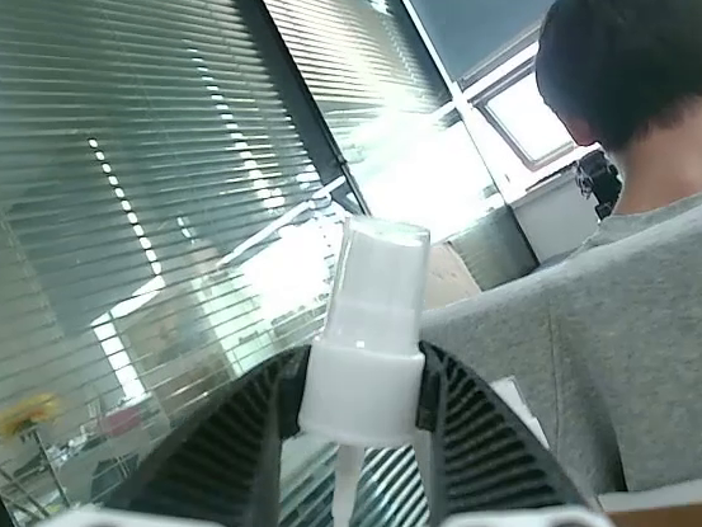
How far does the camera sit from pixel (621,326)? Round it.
15in
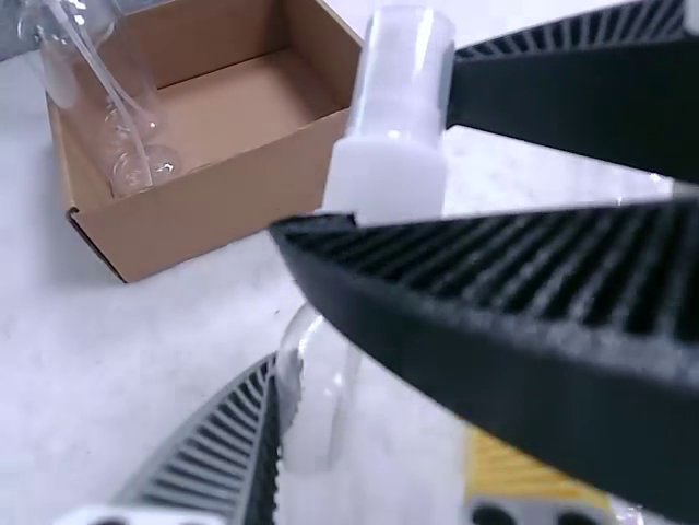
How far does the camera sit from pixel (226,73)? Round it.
13in
